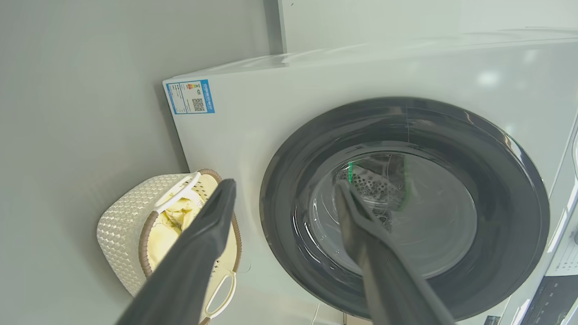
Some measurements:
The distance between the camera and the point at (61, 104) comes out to 37.9 cm.
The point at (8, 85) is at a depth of 31.6 cm.
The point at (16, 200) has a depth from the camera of 33.1 cm.
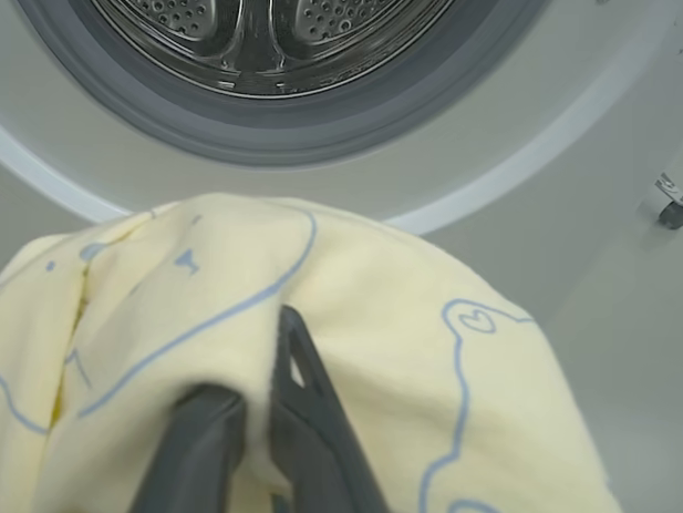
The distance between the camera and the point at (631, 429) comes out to 68.7 cm.
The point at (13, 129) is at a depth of 32.3 cm.
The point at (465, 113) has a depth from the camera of 36.7 cm.
